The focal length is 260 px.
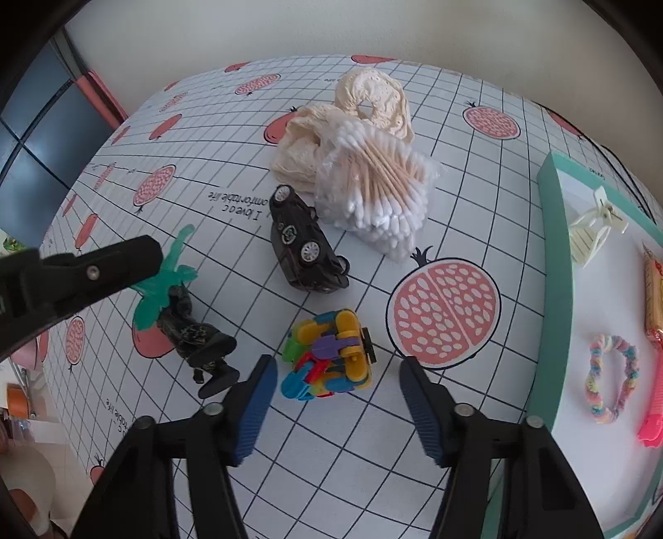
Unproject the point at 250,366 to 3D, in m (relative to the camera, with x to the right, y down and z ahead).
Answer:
(-0.050, 0.043, 0.139)

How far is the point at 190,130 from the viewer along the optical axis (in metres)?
0.254

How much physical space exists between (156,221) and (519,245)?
0.308 m

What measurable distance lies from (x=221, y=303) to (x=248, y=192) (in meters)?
0.092

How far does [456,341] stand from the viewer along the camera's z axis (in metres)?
0.126

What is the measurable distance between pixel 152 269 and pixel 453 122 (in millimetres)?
261

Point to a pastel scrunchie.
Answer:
(609, 377)

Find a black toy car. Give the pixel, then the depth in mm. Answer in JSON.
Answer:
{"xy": [303, 249], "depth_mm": 121}

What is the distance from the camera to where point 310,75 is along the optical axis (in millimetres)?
253

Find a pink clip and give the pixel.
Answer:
(655,415)

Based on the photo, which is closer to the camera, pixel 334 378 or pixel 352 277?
pixel 334 378

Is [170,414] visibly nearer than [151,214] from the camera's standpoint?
Yes

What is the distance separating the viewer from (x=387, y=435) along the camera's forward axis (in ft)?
0.381

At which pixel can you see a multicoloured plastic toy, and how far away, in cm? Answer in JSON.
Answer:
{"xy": [327, 357], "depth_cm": 9.8}

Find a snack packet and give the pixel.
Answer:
(655, 294)

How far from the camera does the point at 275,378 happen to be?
106 mm

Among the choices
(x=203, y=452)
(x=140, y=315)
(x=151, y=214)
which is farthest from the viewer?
(x=151, y=214)

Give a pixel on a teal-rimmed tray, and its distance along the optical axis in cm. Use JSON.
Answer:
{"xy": [551, 290], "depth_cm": 11.5}

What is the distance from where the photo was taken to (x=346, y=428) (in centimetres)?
12.1

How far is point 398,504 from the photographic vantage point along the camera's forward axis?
0.330 ft

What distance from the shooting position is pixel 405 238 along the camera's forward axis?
0.132 metres

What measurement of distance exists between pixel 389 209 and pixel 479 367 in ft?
0.323

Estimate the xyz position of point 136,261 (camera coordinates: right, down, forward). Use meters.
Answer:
(-0.080, -0.013, 0.078)
